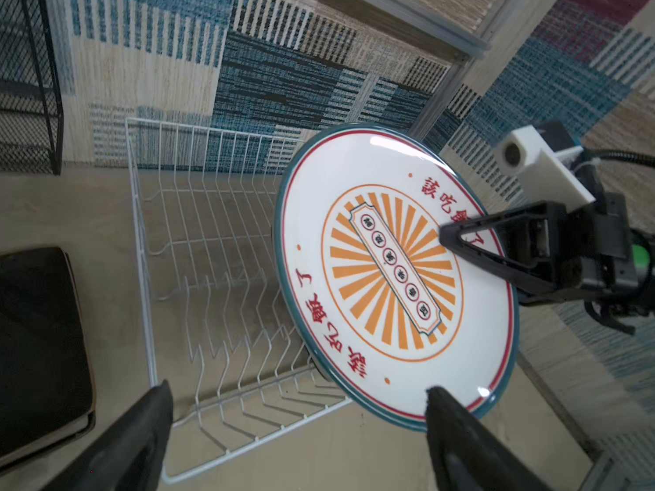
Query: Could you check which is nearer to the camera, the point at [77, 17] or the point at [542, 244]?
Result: point at [542, 244]
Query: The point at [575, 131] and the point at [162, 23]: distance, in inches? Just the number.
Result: 29.6
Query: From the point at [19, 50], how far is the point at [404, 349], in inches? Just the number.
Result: 21.5
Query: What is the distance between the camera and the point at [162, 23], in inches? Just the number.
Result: 16.0
